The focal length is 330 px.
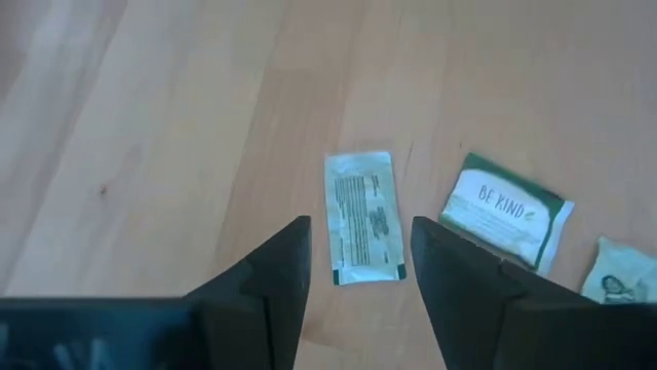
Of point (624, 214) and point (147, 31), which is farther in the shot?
point (147, 31)

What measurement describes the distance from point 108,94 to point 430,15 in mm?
184

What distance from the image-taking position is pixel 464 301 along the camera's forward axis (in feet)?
0.239

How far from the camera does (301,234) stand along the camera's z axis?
3.51 inches

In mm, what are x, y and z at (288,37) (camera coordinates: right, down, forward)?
(-21, -81, 186)

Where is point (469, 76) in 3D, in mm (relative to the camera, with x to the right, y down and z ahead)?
(75, -56, 175)

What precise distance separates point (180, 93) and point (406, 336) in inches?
6.52

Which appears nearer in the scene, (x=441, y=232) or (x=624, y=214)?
(x=441, y=232)

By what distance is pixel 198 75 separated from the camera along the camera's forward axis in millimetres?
182

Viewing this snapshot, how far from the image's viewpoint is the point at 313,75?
0.588 feet

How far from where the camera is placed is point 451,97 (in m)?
0.173

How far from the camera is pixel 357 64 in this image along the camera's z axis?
0.180 meters

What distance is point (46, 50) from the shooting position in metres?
0.192

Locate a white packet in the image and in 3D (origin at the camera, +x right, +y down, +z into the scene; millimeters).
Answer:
(361, 215), at (16, 15, 157)

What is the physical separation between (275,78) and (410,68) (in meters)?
0.072

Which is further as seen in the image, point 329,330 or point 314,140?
point 314,140

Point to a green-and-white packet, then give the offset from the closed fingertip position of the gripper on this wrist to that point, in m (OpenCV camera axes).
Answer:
(502, 210), offset (0.070, -0.006, 0.045)

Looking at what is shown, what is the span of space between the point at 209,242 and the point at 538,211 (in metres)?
0.154

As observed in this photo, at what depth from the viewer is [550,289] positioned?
6.3cm
